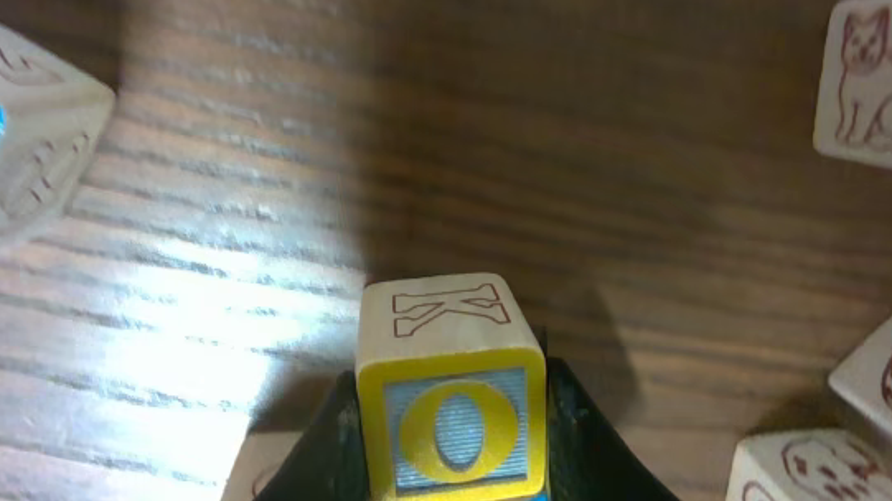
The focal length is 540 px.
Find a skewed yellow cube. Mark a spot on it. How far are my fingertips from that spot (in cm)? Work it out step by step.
Where the fingertips would meet: pixel (435, 414), depth: about 9.5 cm
Skewed yellow cube: pixel (450, 358), depth: about 8.3 cm
Ahead = object depth - fingertip depth = 8.3 - 9.5 = -1.2 cm
Right of the fingertips: about 0.2 cm
Down from the fingertips: about -1.3 cm
Distance = sqrt(ahead^2 + right^2 + down^2) = sqrt((-1.2)^2 + 0.2^2 + (-1.3)^2) = 1.8 cm
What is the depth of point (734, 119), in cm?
10.7
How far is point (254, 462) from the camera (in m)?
0.109
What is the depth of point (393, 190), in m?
0.105
